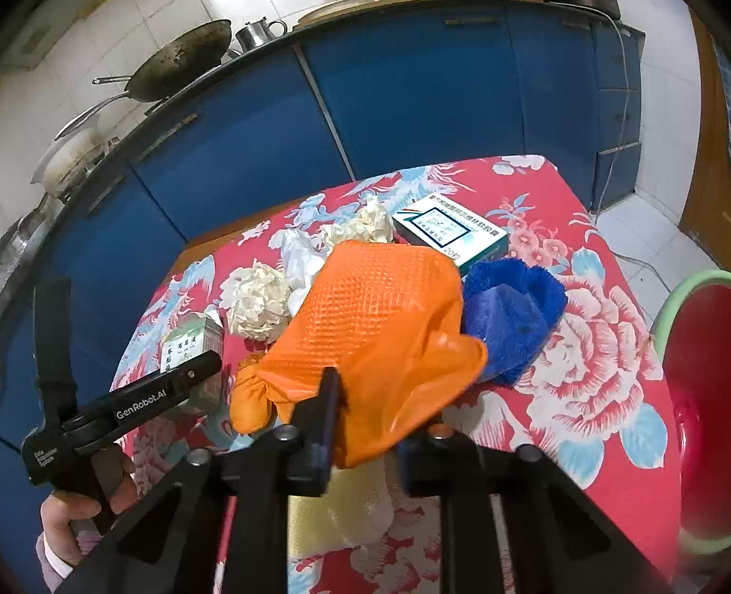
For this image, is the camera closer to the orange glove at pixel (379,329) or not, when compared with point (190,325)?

yep

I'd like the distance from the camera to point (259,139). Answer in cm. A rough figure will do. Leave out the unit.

46

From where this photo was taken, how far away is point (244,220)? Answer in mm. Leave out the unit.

413

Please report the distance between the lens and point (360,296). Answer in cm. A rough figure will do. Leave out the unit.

11

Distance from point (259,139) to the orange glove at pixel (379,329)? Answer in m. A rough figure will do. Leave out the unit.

0.51

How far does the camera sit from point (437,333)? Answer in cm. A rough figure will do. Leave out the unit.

10

